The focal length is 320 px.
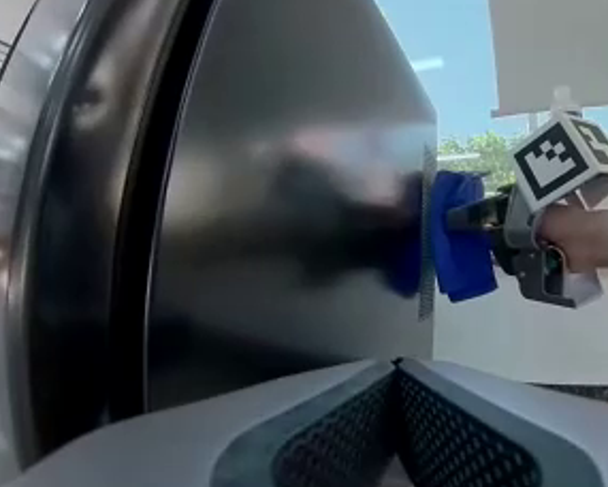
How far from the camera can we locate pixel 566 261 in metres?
0.218

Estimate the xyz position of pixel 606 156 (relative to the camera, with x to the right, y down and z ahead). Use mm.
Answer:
(236, -65, 175)

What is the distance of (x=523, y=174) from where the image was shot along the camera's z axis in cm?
22.2

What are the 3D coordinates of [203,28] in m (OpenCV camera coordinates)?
(-0.043, -0.080, 0.111)

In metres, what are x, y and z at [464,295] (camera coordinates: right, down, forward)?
(0.179, 0.064, 0.335)

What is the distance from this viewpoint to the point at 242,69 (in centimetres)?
12.7

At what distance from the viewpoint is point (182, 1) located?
10.4 centimetres

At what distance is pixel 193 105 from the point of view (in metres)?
0.112

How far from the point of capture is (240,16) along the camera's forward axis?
12.1cm

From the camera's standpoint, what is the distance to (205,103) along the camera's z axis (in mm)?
117

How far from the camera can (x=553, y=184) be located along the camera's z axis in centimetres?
19.6

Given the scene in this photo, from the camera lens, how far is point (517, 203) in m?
0.232
